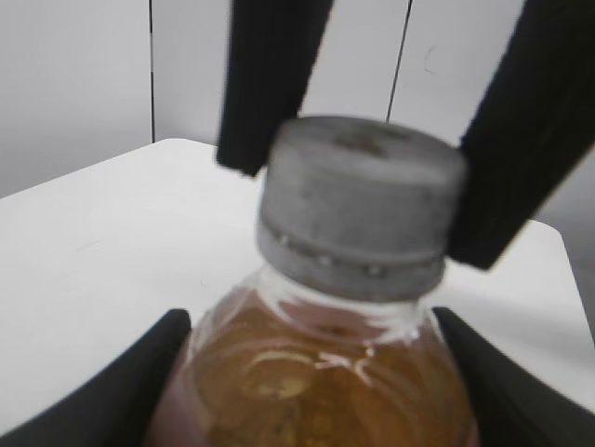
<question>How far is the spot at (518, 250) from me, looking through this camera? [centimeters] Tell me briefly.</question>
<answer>Seen from the camera, the spot at (518, 250) lies at a depth of 49.3 centimeters.</answer>
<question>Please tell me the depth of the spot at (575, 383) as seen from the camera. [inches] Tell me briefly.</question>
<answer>The spot at (575, 383) appears at a camera distance of 12.7 inches.</answer>
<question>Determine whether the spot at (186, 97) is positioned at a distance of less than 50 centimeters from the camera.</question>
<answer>Nope</answer>
